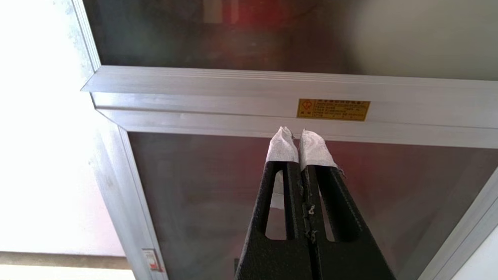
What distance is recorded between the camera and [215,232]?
1.857 feet

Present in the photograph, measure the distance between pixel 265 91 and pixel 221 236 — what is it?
308mm

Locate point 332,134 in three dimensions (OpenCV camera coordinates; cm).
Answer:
(10.8, -0.7, 41.0)

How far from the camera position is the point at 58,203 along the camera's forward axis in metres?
0.854

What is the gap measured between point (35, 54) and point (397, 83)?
0.604m

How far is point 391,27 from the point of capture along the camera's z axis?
336mm

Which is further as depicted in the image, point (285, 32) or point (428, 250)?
point (428, 250)

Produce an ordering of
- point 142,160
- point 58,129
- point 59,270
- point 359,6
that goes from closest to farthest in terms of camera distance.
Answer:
point 359,6 → point 142,160 → point 58,129 → point 59,270

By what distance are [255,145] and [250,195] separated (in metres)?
0.101

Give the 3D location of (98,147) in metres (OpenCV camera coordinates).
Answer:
(-0.211, 0.011, 0.466)

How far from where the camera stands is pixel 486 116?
1.256 ft

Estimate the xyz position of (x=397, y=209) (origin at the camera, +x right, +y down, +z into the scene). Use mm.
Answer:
(242, 113, 501)

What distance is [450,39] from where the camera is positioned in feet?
1.109

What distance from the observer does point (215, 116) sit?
405 millimetres

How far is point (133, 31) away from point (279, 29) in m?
0.156

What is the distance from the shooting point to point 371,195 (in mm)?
481

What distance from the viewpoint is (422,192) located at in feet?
1.554

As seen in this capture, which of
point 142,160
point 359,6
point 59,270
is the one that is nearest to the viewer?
point 359,6

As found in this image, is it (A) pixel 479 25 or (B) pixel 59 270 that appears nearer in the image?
(A) pixel 479 25

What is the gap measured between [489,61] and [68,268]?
3.869 ft

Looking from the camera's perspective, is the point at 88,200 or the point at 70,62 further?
the point at 88,200

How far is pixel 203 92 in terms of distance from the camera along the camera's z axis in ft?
1.271

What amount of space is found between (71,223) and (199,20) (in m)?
0.801
